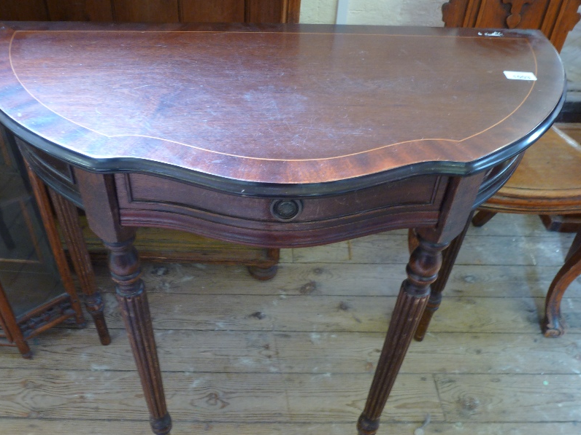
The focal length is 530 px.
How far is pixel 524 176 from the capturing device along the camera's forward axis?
1.40m

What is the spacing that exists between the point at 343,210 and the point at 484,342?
3.35 ft

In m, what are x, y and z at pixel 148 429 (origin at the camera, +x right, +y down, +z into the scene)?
(-0.36, 0.53, 1.30)

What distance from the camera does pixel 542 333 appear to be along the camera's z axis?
164 centimetres

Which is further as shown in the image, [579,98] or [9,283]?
[579,98]

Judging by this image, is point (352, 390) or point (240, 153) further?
point (352, 390)

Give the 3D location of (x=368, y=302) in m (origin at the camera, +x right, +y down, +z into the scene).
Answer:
(0.25, 0.27, 1.70)

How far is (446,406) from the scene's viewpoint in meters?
1.41

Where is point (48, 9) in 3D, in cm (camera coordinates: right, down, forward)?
(-67, -58, 147)

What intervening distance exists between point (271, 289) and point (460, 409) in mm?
656

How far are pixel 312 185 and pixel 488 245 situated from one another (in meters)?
1.43

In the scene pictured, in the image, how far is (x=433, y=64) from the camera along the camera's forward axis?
1087mm

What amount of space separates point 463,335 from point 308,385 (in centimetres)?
52

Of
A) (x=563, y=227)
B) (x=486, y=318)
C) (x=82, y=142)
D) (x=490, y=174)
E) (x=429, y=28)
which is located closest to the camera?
(x=82, y=142)

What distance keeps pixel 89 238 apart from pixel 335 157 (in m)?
1.16

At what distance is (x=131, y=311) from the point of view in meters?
0.94

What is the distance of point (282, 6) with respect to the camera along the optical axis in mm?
1395

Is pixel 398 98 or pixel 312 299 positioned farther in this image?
pixel 312 299

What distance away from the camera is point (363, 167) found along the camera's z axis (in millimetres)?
744

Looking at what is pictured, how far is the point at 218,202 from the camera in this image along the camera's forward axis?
77 cm

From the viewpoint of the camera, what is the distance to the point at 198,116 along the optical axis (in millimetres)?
841

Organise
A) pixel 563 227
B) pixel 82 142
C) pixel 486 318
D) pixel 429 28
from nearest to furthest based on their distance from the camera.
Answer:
pixel 82 142 → pixel 429 28 → pixel 486 318 → pixel 563 227

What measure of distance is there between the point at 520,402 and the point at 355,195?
0.99 m
